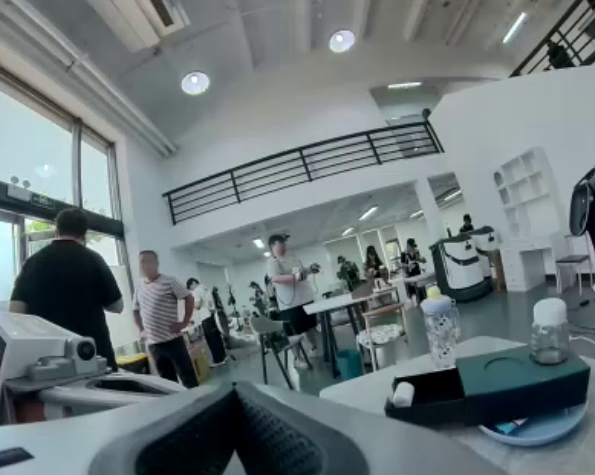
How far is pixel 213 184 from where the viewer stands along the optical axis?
4572mm

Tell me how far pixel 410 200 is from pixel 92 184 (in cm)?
657.7

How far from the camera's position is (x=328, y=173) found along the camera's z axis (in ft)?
15.396

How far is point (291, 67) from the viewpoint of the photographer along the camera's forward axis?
5.014 metres

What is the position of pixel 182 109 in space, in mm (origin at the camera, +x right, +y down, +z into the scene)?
(-2391, -2990, 4492)

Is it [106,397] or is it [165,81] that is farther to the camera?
[165,81]

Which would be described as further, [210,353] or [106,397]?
[210,353]

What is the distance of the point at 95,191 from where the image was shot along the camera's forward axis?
286.3 cm

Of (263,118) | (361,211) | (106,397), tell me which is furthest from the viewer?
(361,211)

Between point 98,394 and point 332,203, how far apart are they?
15.614 ft

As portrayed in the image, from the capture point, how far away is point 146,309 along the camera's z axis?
1.725 m

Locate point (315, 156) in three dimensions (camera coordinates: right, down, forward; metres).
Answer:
(0.406, -1.648, 4.764)

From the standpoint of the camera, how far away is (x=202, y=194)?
14.921 ft

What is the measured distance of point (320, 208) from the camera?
15.587 ft

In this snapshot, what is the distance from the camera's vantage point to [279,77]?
4.970 meters

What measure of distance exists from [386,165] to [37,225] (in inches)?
231.65

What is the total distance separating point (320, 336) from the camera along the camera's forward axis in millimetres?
2951

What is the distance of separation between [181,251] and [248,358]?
105.74 inches

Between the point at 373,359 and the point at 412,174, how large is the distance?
13.226 feet

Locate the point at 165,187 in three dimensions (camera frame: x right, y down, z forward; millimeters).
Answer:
(-2837, -1208, 4545)

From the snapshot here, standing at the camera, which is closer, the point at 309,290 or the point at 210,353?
the point at 309,290

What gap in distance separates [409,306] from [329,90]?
190.68 inches

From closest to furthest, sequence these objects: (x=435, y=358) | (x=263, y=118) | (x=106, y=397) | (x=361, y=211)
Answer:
1. (x=106, y=397)
2. (x=435, y=358)
3. (x=263, y=118)
4. (x=361, y=211)
